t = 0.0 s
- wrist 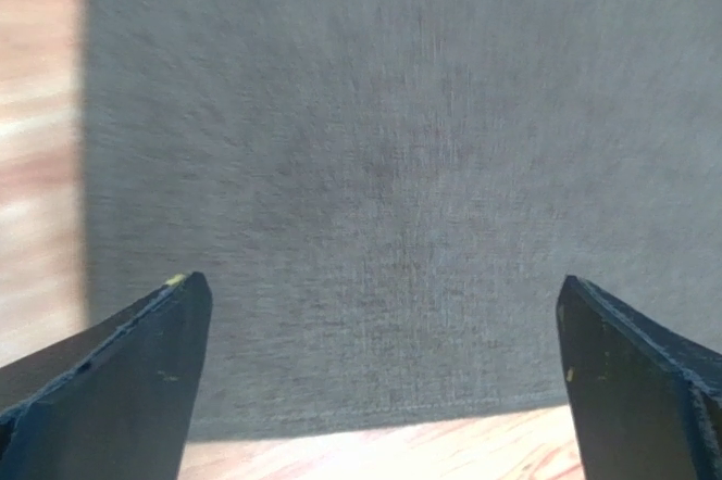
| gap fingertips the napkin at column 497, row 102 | 19.4 centimeters |
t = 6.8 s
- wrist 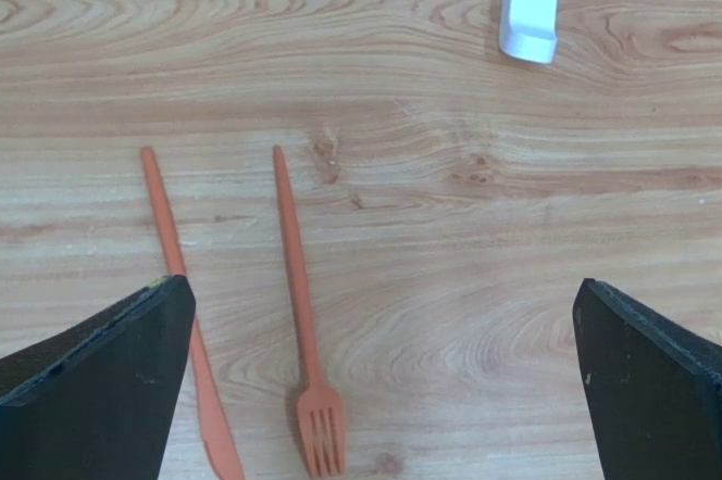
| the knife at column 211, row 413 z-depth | 35.7 centimeters |
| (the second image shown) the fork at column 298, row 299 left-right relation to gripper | left |
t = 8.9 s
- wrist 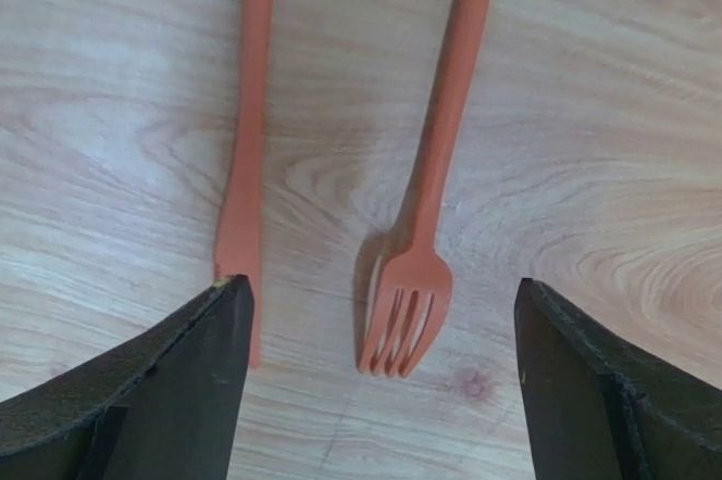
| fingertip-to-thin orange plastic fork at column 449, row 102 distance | 8.3 centimeters |
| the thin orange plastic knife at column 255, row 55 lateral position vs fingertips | 3.7 centimeters to the left |
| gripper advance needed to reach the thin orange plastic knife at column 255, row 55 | 8.0 centimeters |
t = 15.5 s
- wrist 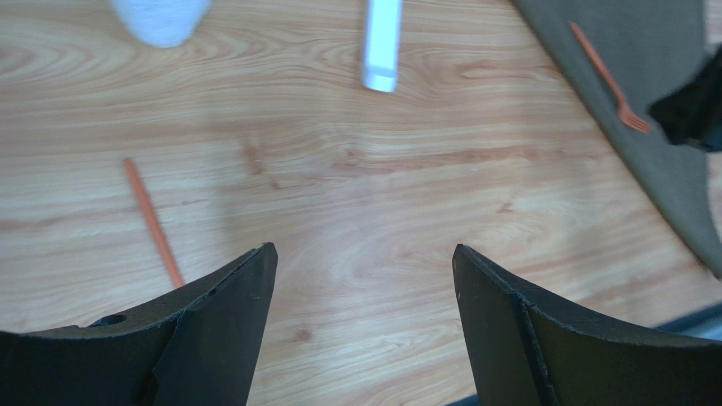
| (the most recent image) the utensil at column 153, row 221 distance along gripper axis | 9.7 centimeters |
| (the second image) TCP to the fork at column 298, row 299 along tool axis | 12.1 centimeters |
